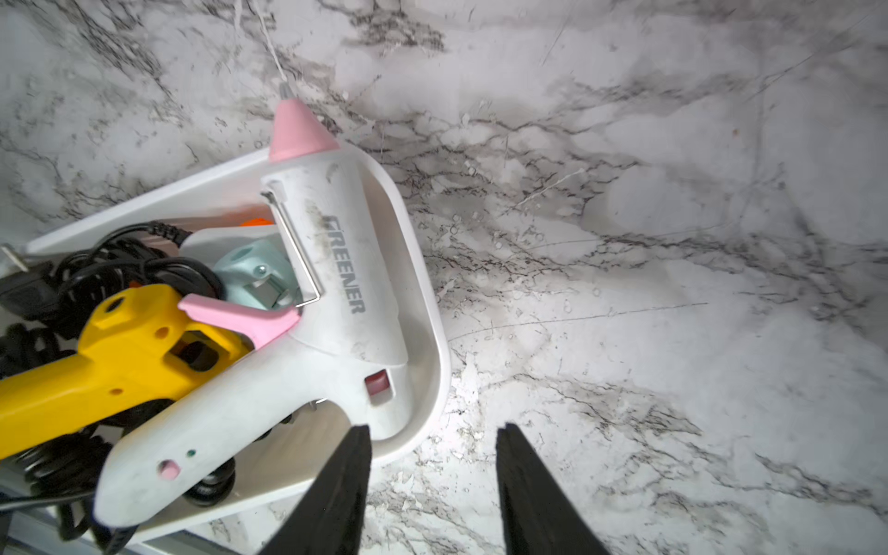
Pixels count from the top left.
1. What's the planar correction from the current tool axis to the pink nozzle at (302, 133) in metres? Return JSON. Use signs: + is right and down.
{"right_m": -0.057, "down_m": -0.077}
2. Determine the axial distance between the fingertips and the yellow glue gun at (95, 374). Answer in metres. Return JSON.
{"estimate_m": 0.033}
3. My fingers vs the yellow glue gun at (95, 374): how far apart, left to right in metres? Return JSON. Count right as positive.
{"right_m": -0.141}
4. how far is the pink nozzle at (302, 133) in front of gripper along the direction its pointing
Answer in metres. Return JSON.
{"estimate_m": 0.080}
